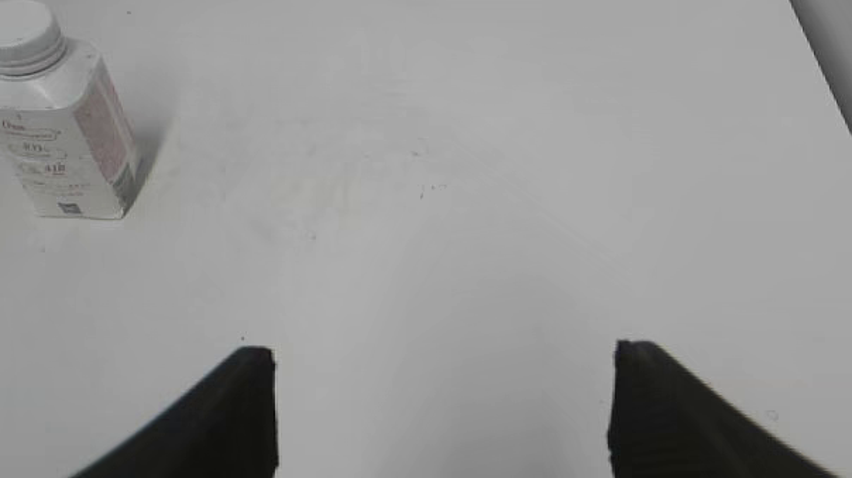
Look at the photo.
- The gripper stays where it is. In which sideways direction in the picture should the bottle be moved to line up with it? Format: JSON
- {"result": "right"}
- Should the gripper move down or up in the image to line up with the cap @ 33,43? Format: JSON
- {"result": "up"}
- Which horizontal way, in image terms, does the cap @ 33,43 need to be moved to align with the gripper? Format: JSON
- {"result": "right"}
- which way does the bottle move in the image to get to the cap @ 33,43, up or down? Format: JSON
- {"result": "up"}
